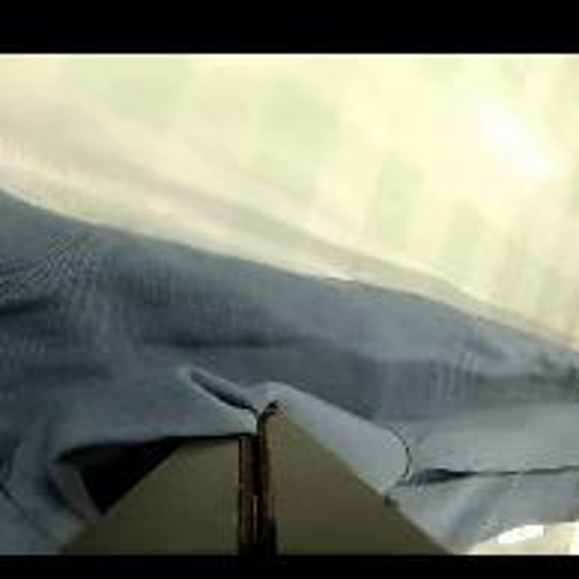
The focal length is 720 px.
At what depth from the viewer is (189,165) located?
0.753 ft

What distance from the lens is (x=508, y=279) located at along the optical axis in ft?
1.451

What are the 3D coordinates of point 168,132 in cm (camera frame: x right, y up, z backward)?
(-3.7, 4.8, -22.0)

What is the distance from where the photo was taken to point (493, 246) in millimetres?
417

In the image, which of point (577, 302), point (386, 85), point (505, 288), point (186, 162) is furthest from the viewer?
point (577, 302)

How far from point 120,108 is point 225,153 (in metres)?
0.044

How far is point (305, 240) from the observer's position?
0.929 feet

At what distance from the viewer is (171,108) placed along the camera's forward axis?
0.720 ft

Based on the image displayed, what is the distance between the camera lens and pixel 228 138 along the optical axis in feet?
0.787

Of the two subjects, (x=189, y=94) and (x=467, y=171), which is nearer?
(x=189, y=94)

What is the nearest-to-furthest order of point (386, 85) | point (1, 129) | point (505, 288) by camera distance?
point (1, 129)
point (386, 85)
point (505, 288)

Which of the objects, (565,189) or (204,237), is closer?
(204,237)

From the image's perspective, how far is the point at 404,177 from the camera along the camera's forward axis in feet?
1.079

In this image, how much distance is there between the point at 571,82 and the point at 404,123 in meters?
0.191

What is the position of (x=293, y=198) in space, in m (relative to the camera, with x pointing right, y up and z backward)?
(0.002, 0.034, -0.272)

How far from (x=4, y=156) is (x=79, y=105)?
2.6cm

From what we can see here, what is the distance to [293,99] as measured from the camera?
261 millimetres

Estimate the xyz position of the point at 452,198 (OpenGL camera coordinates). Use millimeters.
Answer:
(82, 46, -368)

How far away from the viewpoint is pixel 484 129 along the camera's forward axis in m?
0.380

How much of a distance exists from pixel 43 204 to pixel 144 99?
0.146ft

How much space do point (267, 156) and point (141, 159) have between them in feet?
0.183

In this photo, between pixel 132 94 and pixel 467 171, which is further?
pixel 467 171

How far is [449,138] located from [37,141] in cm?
22.1
